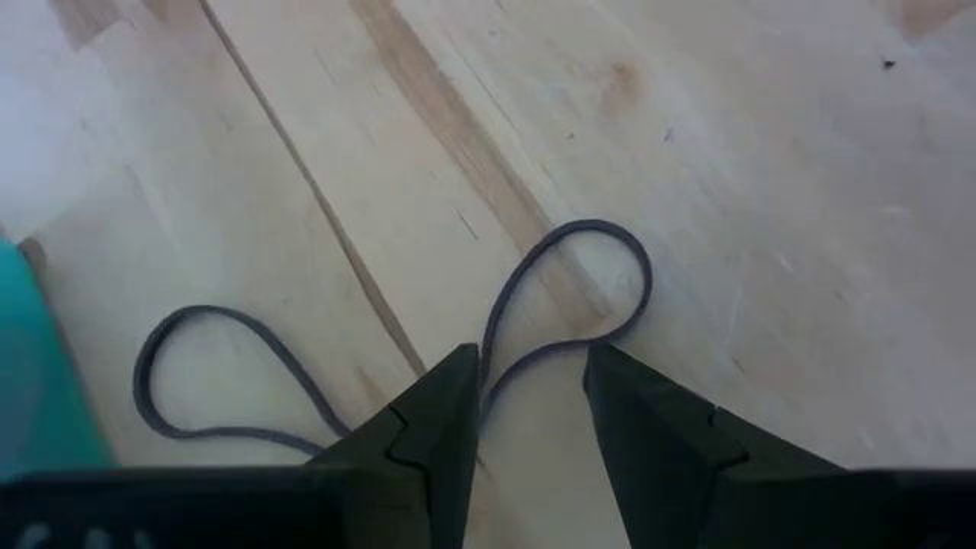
Question: I'm aiming for the mint-green bin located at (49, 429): left or right from here?
Answer: left

